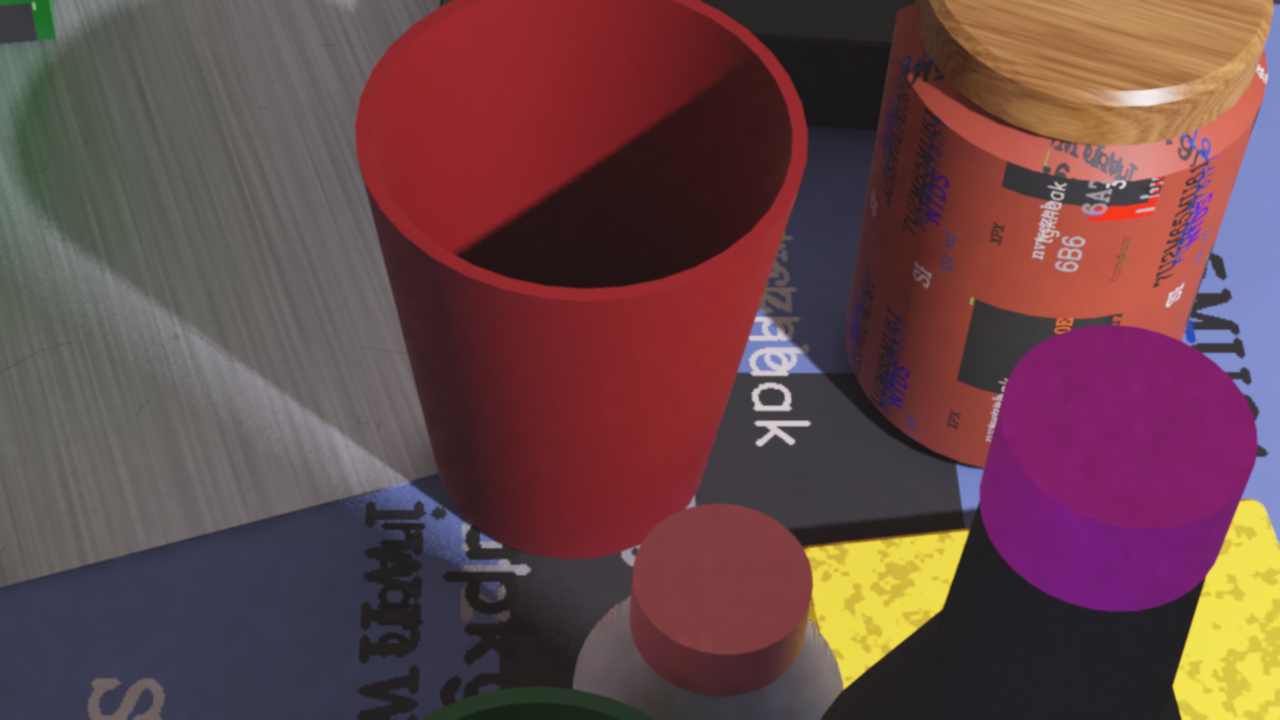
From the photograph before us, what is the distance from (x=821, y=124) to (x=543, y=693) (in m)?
0.27

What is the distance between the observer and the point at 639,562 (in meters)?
0.41

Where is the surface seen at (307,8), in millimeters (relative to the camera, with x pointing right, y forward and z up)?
(-88, 659, 93)

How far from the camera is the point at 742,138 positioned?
20.46 inches

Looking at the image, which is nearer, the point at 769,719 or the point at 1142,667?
the point at 1142,667

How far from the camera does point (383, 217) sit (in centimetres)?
47.6

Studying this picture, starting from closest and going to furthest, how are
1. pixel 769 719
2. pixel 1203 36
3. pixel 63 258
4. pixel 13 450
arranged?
1. pixel 769 719
2. pixel 1203 36
3. pixel 13 450
4. pixel 63 258

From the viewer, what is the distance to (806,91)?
62.9 centimetres

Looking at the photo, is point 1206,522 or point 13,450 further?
point 13,450

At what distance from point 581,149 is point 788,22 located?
95 mm

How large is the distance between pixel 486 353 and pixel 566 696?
10.0cm

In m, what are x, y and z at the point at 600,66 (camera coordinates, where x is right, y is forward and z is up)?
(-0.008, 0.531, 0.063)

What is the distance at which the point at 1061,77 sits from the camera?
0.48 m

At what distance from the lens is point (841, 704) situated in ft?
1.19

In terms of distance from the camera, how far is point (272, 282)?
59.9cm

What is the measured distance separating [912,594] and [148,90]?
248 millimetres

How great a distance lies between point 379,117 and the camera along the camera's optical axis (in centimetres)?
49.6

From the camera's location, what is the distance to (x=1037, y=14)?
1.611ft

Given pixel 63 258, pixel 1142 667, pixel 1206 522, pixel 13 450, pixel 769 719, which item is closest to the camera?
pixel 1206 522

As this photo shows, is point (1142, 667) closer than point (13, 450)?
Yes

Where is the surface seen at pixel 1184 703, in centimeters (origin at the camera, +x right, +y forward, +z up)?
(11.0, 50.4, -7.0)

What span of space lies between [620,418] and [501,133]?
0.248 ft

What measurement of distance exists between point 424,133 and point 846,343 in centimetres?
12.4
